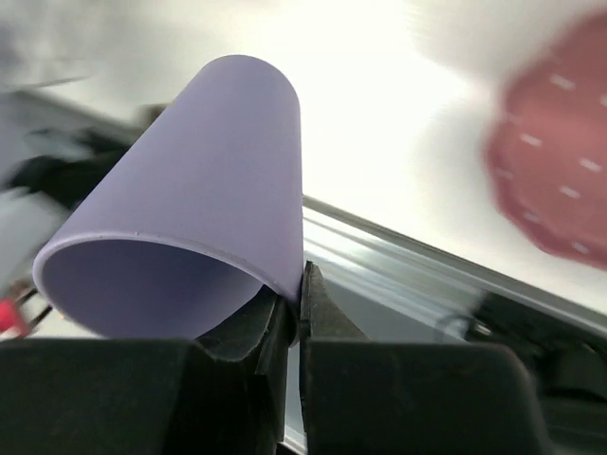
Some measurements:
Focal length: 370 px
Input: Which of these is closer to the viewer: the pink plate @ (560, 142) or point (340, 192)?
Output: The pink plate @ (560, 142) sits closer.
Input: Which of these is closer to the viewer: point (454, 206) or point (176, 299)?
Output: Point (176, 299) sits closer.
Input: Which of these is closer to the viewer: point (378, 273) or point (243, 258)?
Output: Point (243, 258) sits closer.
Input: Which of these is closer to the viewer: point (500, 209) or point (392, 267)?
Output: Point (500, 209) sits closer.
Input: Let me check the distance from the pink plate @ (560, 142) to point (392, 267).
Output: About 20.0 centimeters, straight-line.
